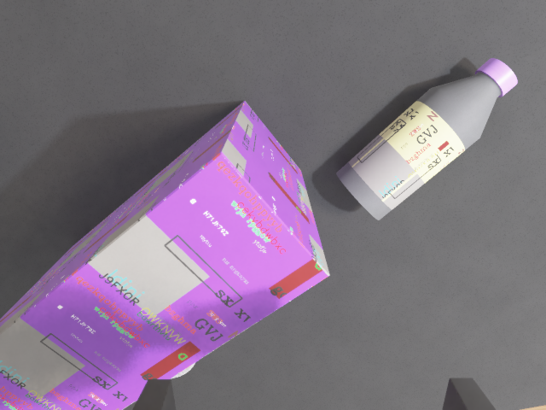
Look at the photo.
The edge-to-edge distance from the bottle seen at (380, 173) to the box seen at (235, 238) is 3.0 centimetres.
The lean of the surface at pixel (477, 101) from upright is 59 degrees.
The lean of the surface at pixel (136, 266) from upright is 90 degrees.
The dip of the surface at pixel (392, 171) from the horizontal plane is 19 degrees.
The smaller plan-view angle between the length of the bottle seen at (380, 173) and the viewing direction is 47 degrees.
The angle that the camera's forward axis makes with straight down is 23 degrees.
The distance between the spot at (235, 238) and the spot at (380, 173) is 16.8 centimetres.
